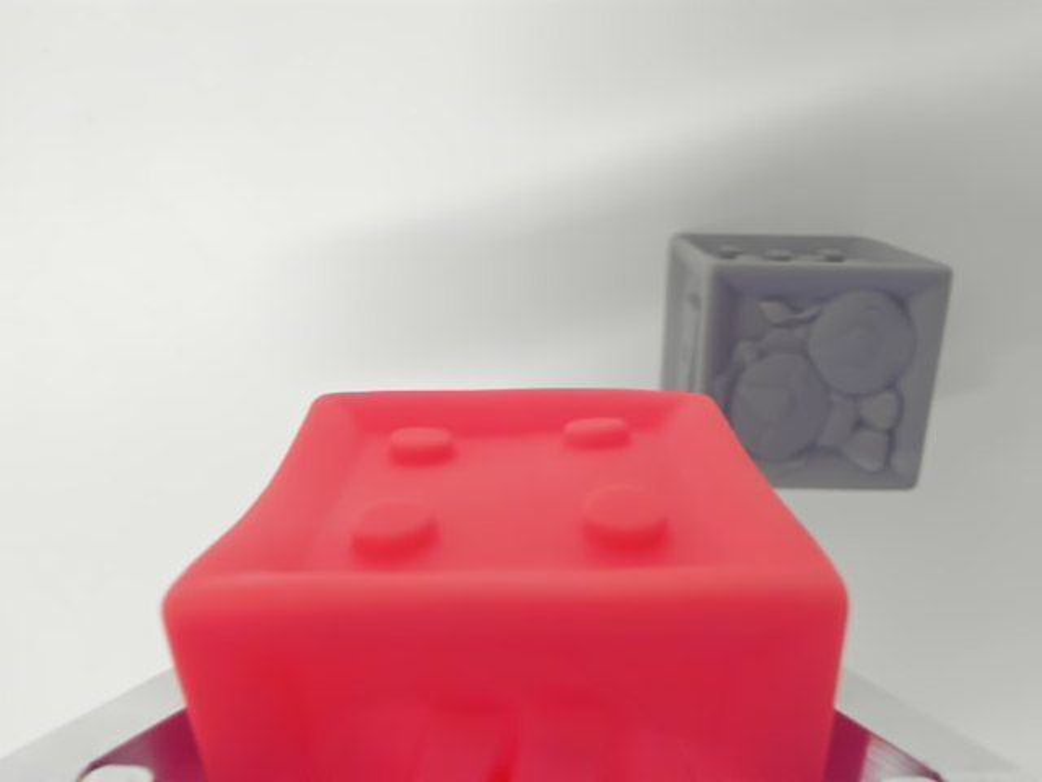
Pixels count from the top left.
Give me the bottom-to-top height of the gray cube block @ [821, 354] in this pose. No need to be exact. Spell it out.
Five centimetres

